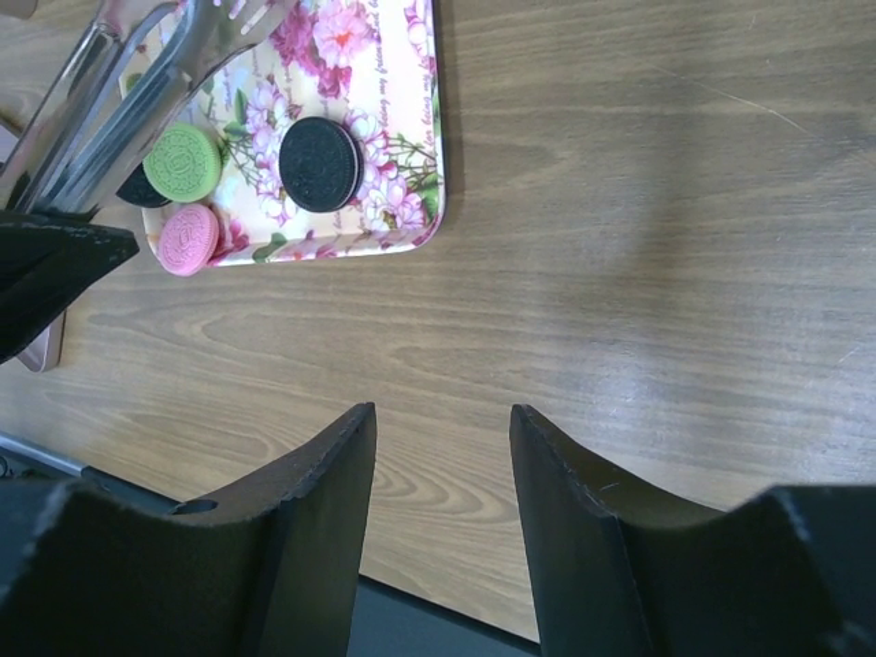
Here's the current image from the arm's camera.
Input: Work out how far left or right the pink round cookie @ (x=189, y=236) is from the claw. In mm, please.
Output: left: 149 mm
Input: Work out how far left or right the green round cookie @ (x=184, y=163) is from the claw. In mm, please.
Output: left: 147 mm
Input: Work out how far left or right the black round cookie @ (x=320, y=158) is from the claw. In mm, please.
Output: left: 59 mm
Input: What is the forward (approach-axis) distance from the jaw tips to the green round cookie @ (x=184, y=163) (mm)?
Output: 185 mm
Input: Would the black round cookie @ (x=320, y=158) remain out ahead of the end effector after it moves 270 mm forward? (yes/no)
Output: no
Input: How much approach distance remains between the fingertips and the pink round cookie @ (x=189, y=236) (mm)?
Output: 161 mm
